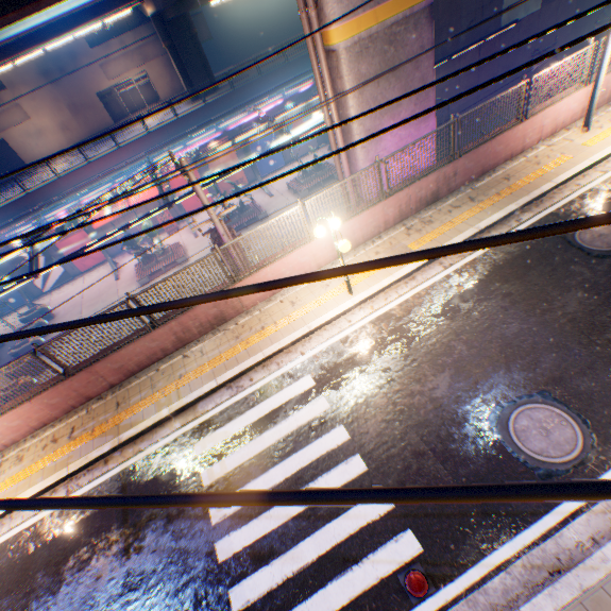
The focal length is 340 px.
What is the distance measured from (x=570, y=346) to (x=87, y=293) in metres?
30.3

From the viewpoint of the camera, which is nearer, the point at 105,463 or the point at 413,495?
the point at 413,495

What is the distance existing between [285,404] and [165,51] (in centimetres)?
4818

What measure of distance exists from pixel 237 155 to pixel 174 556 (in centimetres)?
2977

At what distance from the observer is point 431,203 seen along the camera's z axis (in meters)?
11.1

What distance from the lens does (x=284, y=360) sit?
343 inches

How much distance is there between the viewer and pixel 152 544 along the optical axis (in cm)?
647

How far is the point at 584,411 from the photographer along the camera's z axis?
6031mm

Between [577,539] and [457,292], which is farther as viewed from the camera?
[457,292]

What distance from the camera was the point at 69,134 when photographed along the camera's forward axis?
40030 mm

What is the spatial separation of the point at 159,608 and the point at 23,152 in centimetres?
5043

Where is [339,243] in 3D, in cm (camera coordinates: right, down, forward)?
(77, -139, 787)

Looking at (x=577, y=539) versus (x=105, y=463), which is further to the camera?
(x=105, y=463)

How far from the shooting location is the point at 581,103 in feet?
38.0

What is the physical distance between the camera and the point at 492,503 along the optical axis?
5477 mm

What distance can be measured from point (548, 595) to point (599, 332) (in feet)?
16.1

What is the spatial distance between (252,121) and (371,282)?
17.9m

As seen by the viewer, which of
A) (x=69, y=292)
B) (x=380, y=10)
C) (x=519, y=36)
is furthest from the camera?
(x=69, y=292)

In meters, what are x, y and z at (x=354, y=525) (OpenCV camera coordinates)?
(0.84, 3.81, 5.78)

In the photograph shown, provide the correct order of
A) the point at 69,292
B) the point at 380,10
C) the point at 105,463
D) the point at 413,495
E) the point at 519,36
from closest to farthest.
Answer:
the point at 413,495 → the point at 105,463 → the point at 380,10 → the point at 519,36 → the point at 69,292

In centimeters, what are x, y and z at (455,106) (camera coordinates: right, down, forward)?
(965, -1281, 2279)

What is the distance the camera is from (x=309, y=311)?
9413 millimetres

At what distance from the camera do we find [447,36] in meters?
20.1
